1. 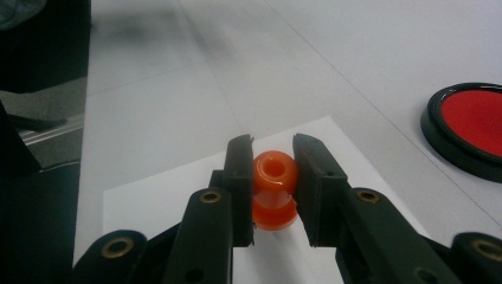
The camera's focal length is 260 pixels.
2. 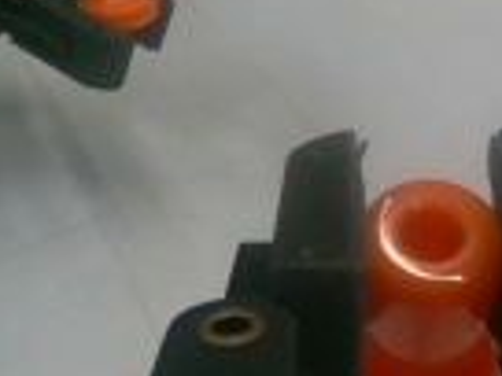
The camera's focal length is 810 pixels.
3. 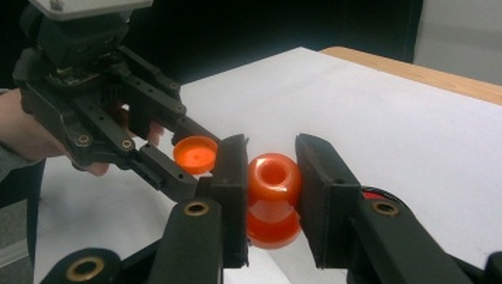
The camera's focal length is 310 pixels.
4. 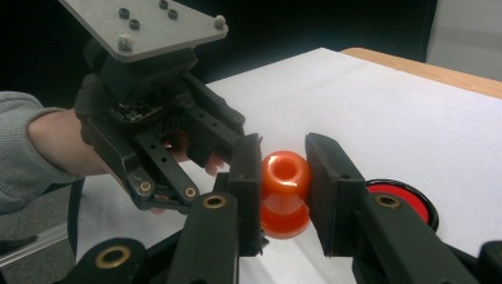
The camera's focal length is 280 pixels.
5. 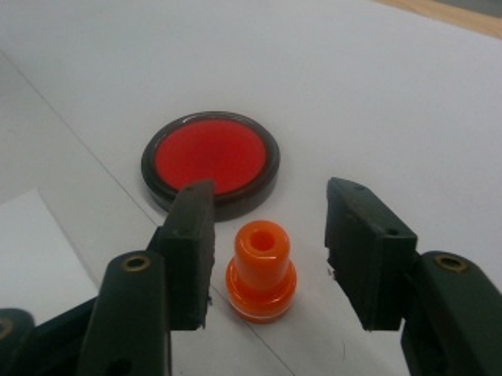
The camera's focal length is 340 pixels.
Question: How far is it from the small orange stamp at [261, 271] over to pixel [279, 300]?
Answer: Looks like 17 mm.

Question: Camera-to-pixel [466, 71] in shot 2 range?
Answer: I'd say 343 mm.

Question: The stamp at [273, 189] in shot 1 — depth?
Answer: About 82 mm from the camera.

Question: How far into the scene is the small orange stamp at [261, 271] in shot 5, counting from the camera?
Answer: About 109 mm.

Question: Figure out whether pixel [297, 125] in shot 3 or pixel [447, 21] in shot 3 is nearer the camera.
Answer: Should be pixel [297, 125] in shot 3.

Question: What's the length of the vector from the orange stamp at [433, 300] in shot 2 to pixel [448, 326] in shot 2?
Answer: About 4 mm.

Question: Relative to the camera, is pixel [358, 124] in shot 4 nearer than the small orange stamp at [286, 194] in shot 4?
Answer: no

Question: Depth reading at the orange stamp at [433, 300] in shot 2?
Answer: The depth is 81 mm.

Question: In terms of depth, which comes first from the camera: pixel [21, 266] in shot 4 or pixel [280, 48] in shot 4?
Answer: The closer one is pixel [280, 48] in shot 4.

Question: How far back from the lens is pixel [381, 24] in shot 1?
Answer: Looks like 246 mm.

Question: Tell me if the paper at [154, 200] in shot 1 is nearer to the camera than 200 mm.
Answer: yes

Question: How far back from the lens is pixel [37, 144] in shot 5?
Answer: 196 mm from the camera.

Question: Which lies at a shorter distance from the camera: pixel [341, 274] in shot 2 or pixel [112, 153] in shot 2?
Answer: That would be pixel [341, 274] in shot 2.

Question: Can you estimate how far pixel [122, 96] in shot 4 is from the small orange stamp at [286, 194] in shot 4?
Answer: roughly 102 mm

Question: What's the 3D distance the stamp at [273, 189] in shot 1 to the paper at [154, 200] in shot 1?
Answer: About 93 mm apart.

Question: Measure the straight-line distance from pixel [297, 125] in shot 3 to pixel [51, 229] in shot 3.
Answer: That's roughly 284 mm.

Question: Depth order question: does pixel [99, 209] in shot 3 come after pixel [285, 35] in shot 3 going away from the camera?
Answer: no

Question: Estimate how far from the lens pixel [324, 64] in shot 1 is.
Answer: Roughly 214 mm.

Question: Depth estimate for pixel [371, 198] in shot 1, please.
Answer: Roughly 67 mm from the viewpoint.

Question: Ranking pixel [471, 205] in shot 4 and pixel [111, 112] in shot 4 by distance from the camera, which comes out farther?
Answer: Pixel [471, 205] in shot 4, I'd say.

